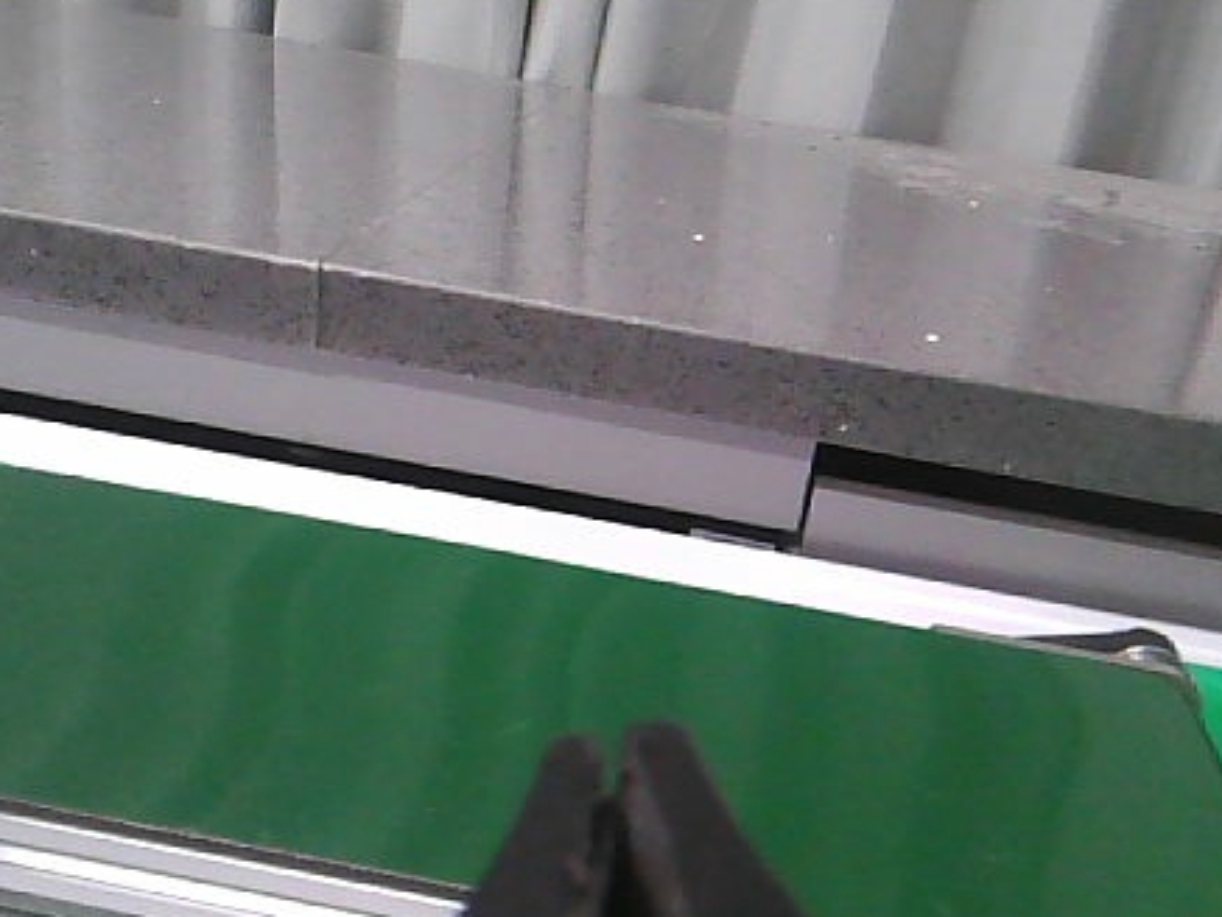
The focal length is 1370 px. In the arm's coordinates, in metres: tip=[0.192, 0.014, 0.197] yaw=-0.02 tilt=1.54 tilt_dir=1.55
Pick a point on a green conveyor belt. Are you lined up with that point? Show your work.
Green conveyor belt: pixel (157, 661)
Where the gripper would land if it went straight down: below the picture
Offset right in the picture ≈ -0.107 m
Offset up in the picture ≈ 0.206 m
Picture right, in the arm's axes = (cos(yaw), sin(yaw)) = (cos(-0.02), sin(-0.02)) = (1.000, -0.020)
Picture up, in the arm's axes = (-sin(yaw), cos(yaw)) = (0.020, 1.000)
Move = offset right × picture right + offset up × picture up = -0.107 × (1.000, -0.020) + 0.206 × (0.020, 1.000) = (-0.103, 0.208) m
New position = tip + move = (0.192, 0.014) + (-0.103, 0.208) = (0.089, 0.222) m
Length of the move = √((-0.103)² + 0.208²) = 0.232 m
Lined up (within 0.02 m)? 0.232 ≥ 0.02, so no
